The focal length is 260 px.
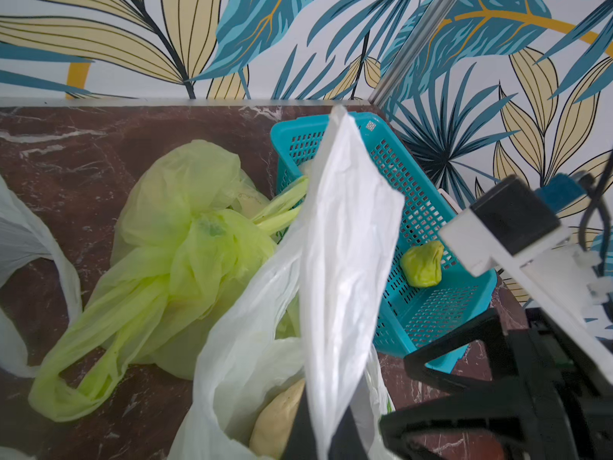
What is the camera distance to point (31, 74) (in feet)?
1.108

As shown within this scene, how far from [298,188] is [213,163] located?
8.9 centimetres

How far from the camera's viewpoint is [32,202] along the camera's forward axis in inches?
11.27

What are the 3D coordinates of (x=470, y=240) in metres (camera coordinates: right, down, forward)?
(0.085, 0.005, 0.128)

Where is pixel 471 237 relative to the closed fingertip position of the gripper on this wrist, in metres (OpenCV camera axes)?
(0.079, -0.046, 0.032)

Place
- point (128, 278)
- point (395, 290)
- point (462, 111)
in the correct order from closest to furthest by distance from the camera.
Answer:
1. point (128, 278)
2. point (395, 290)
3. point (462, 111)

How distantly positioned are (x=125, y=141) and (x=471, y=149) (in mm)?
717

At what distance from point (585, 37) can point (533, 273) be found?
24.48 inches

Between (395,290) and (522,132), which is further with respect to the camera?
(522,132)

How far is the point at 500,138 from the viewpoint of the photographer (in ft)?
1.883

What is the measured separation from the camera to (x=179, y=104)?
0.436 m

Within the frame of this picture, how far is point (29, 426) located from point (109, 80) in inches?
15.27

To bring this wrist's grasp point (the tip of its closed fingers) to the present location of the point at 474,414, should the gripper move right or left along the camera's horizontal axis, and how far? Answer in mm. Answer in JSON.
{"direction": "right", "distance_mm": 69}

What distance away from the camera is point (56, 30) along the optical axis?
0.317m

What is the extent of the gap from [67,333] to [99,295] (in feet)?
0.088

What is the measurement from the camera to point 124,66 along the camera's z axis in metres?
0.382

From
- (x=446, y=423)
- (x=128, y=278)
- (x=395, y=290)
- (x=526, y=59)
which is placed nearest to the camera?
(x=446, y=423)

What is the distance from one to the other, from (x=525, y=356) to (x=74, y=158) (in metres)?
0.458

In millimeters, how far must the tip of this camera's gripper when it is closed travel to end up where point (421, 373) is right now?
144

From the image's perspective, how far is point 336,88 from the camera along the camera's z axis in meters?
0.663

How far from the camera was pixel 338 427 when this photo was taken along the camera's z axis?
0.216 ft

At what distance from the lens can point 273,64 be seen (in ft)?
1.662

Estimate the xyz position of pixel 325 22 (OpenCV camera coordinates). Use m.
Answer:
(0.038, -0.375, 0.492)

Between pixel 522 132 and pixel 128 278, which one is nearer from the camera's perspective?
pixel 128 278

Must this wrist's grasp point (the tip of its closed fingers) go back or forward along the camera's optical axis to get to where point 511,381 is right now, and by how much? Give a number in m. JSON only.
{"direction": "forward", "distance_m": 0.018}

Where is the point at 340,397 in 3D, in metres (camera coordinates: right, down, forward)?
(0.010, 0.045, 0.074)

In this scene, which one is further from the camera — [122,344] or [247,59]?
[247,59]
